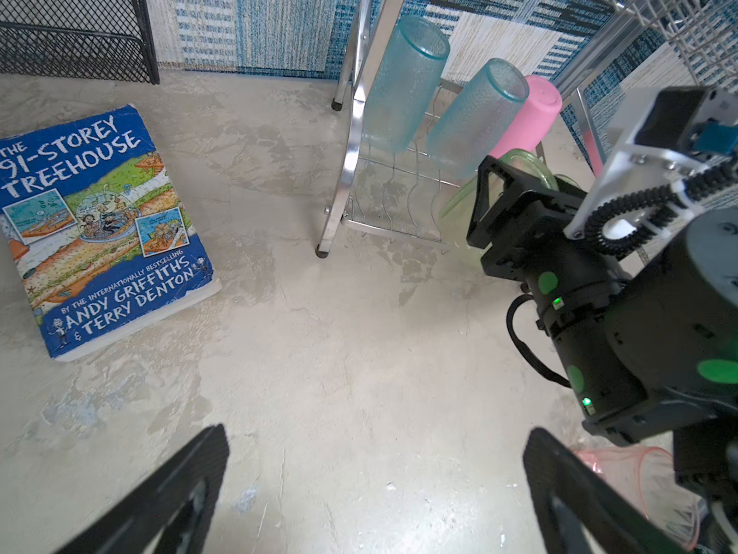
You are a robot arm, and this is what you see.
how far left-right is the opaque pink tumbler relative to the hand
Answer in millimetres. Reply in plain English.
200 mm to the right, more or less.

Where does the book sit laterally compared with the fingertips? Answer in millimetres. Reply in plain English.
It comes to 234 mm to the left.

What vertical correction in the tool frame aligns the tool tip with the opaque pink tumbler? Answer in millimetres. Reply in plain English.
Target offset 71 mm up.

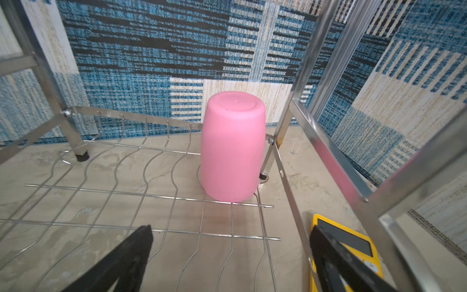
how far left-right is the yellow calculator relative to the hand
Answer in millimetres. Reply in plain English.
180 mm to the right, more or less.

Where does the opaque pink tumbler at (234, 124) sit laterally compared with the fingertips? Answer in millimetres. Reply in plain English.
It comes to 5 mm to the right.

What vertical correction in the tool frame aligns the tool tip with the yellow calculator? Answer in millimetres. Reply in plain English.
Target offset 132 mm down.

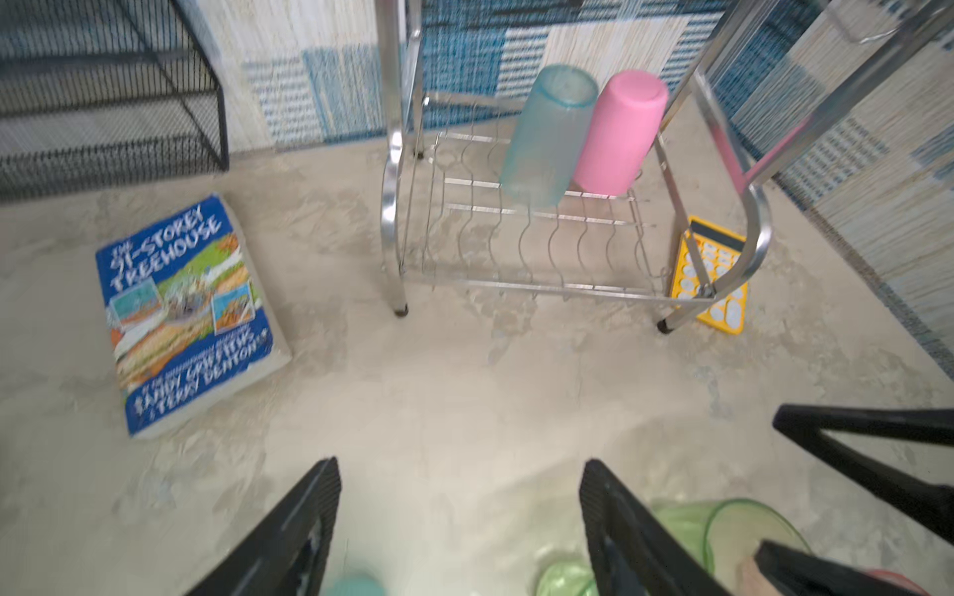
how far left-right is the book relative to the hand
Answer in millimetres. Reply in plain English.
238 mm to the left, more or less.

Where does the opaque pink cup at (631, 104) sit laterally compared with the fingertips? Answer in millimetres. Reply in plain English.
It comes to 173 mm to the right.

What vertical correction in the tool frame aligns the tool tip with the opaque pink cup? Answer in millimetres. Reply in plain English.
Target offset 92 mm up.

